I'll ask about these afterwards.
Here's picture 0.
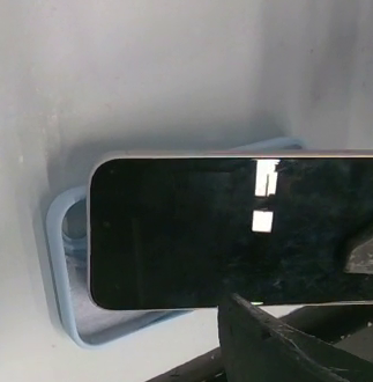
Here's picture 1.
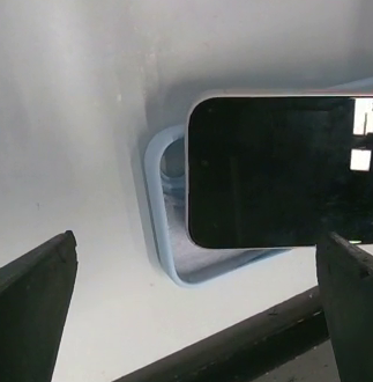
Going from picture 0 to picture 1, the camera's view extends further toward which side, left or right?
left
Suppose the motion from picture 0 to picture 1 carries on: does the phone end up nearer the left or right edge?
right
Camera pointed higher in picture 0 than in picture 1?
yes
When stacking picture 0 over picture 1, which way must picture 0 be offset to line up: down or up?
up
